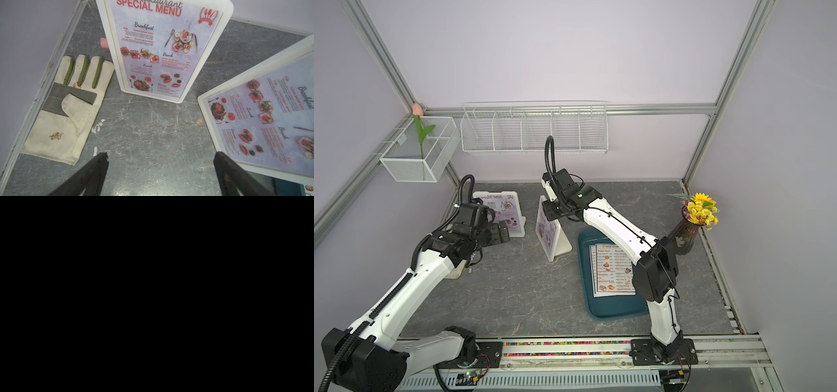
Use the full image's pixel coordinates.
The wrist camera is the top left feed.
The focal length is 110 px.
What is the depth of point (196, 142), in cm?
28.7
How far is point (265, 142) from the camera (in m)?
0.179
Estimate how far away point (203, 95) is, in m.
0.291
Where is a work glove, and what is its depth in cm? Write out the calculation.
Pixel: (68, 105)
Endpoints: (46, 98), (94, 120)
Span in pixels = √((94 − 46)² + (120 − 98)²) = 53 px
True span ≈ 13.6 cm
Depth = focal length × true span ÷ span in pixels = 110 × 13.6 ÷ 53 = 28.2 cm
